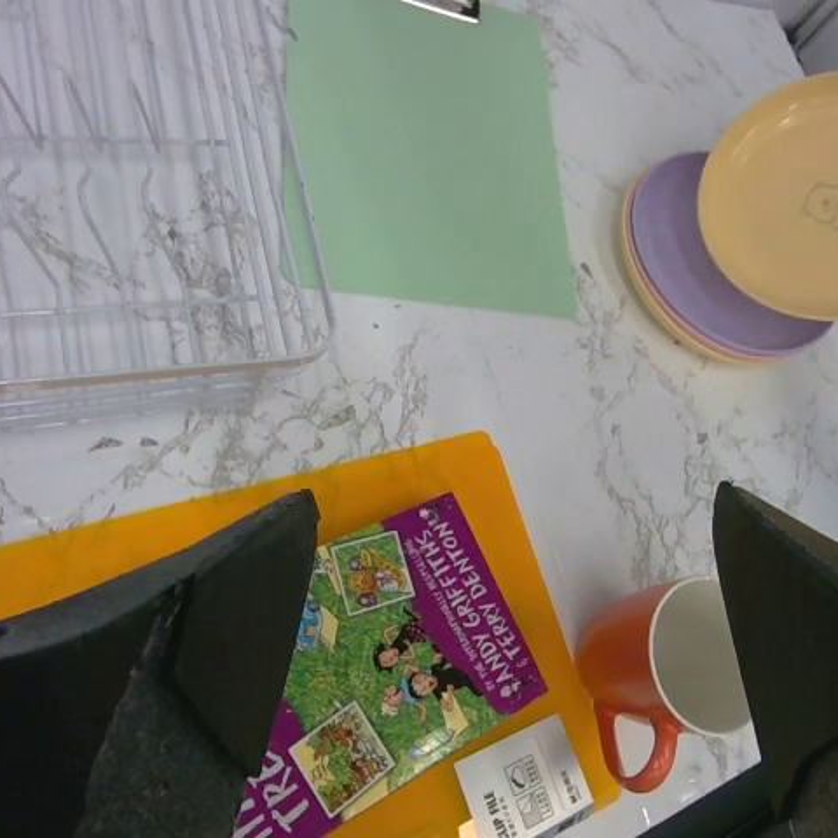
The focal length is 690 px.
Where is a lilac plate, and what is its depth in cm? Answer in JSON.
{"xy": [681, 271], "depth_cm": 55.3}
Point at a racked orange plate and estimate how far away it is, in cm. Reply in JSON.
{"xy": [837, 152], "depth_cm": 53.2}
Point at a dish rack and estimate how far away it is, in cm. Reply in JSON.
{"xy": [138, 262], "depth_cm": 40.6}
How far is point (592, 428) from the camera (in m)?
0.501
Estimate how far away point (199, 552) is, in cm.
10.6
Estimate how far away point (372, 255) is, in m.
0.472
